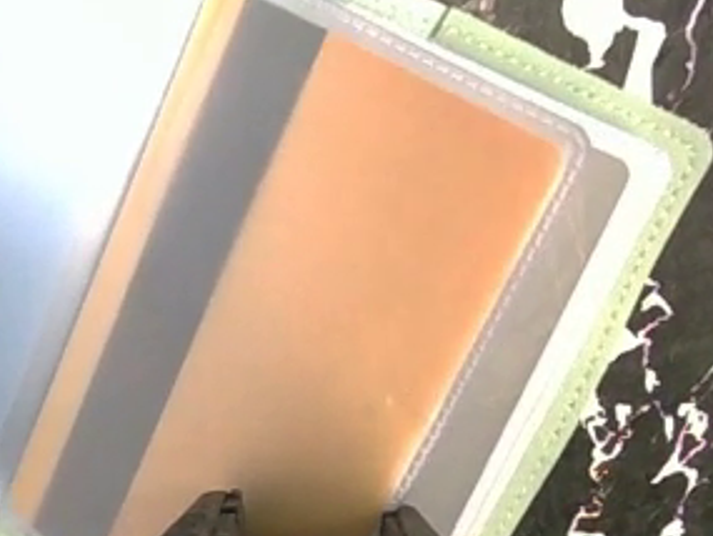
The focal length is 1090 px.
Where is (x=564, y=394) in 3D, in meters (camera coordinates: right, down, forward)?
(0.040, 0.025, 0.209)

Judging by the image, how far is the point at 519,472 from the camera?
0.688 feet

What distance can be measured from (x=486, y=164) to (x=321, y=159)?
0.071 ft

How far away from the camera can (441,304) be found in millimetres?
133

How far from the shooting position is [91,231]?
0.149 m

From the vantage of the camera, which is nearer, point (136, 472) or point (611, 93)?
point (136, 472)

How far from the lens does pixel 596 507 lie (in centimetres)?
22.6

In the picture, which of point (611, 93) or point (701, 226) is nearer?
point (611, 93)

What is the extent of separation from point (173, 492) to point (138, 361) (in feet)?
0.063

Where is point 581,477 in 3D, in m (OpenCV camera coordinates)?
(0.046, 0.043, 0.221)

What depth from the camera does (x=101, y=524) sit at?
0.155 metres

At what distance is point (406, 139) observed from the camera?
133mm

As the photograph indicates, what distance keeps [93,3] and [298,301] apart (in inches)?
1.81

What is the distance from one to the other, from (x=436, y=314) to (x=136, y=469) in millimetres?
51

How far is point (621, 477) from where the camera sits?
0.741 feet

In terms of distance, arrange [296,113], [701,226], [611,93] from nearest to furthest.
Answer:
[296,113]
[611,93]
[701,226]

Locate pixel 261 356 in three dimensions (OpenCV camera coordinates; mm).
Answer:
(-13, 12, 143)

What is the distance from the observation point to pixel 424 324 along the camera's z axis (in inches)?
5.28

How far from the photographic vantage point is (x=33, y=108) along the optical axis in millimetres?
142

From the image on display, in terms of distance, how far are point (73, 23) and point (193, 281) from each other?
3.6 cm

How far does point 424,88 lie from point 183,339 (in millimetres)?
46

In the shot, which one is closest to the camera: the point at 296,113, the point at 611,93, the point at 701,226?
the point at 296,113
